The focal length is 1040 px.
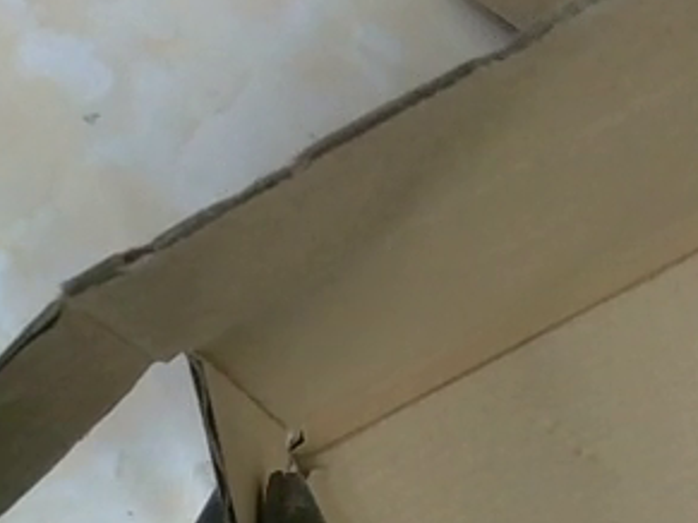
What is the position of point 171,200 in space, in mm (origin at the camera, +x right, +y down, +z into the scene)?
(-46, -15, 264)

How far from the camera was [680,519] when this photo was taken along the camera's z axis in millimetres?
265

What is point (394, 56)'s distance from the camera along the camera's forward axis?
28.0cm

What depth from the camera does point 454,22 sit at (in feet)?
0.934

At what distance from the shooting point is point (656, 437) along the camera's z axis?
0.267m

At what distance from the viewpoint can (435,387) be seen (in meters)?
0.258

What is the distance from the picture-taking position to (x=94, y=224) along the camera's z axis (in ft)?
0.853

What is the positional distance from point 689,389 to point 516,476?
49mm

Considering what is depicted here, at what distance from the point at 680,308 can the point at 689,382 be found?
0.75 inches

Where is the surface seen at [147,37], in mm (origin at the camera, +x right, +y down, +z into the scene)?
(-53, -57, 271)

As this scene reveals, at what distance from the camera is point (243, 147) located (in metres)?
0.270

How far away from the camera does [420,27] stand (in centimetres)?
28.3

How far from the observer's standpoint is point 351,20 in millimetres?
280

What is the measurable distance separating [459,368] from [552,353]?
0.032 m

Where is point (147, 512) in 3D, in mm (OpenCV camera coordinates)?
(-50, 62, 250)

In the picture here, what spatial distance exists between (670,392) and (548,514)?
44 millimetres

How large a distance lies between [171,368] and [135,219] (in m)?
0.039

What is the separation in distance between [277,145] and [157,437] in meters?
0.081
